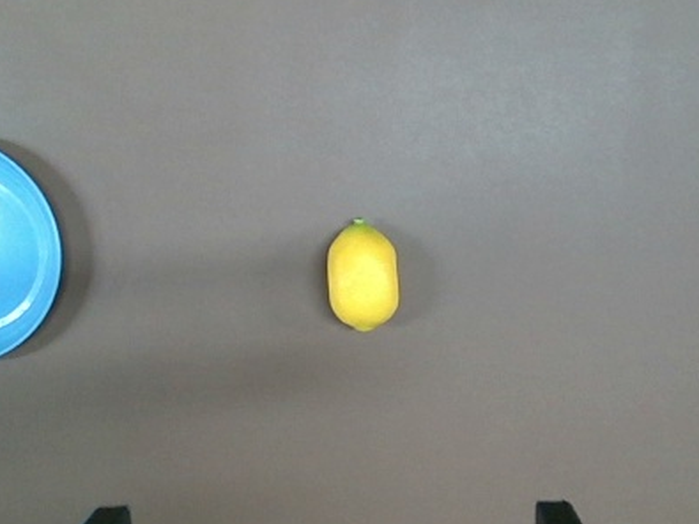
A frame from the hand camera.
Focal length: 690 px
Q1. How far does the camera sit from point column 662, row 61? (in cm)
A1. 56.3

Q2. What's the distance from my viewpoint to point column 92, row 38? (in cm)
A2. 58.4

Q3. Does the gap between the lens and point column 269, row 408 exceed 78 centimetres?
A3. no

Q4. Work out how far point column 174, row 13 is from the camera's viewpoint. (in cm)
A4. 57.8

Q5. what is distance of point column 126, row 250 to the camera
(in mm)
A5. 607

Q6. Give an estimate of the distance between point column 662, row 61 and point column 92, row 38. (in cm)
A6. 48.0

